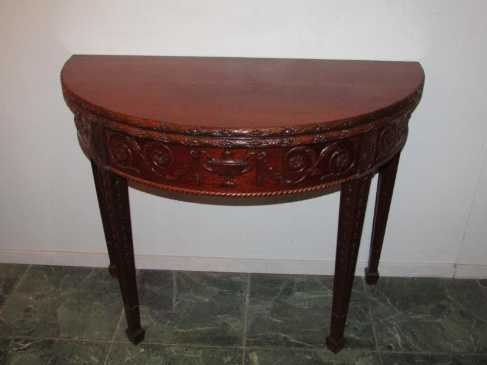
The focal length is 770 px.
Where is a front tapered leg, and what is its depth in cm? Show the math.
Location: (347, 255)
Endpoints: (333, 351), (357, 179)
Size in pixels = √((357 - 333)² + (351 - 179)²) = 174 px
Actual size ≈ 49.9 cm
Distance from the camera = focal length × actual size / size in pixels = 770 × 49.9 / 174 = 220.8 cm
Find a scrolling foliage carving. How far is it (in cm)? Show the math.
Location: (229, 163)
Endpoints: (111, 158), (355, 165)
Size in pixels = √((355 - 111)² + (165 - 158)²) = 244 px
Actual size ≈ 61.7 cm
Distance from the camera = focal length × actual size / size in pixels = 770 × 61.7 / 244 = 194.7 cm
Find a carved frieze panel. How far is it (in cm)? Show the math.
Location: (238, 159)
Endpoints: (85, 152), (394, 152)
Size in pixels = 394 - 85 = 309 px
Actual size ≈ 78.5 cm
Distance from the camera = focal length × actual size / size in pixels = 770 × 78.5 / 309 = 195.6 cm
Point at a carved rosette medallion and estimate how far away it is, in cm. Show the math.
Location: (83, 130)
Endpoints: (78, 115), (88, 146)
Size in pixels = √((88 - 78)² + (146 - 115)²) = 33 px
Actual size ≈ 8.8 cm
Distance from the camera = focal length × actual size / size in pixels = 770 × 8.8 / 33 = 205.3 cm
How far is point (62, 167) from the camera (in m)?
2.618
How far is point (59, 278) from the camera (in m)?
2.801
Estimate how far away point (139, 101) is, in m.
1.953
